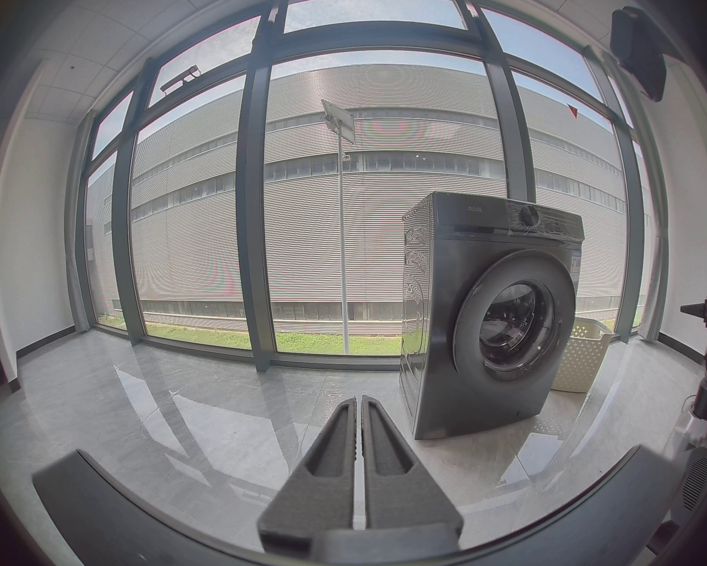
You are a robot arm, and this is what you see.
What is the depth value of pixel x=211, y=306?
126.0cm
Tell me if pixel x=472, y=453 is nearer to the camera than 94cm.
yep
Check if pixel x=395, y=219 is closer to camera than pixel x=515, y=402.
nope
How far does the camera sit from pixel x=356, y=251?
110.8cm
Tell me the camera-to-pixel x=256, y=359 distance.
111.0cm
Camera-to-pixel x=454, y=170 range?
98.6cm
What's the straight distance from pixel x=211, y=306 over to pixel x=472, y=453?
167.2cm
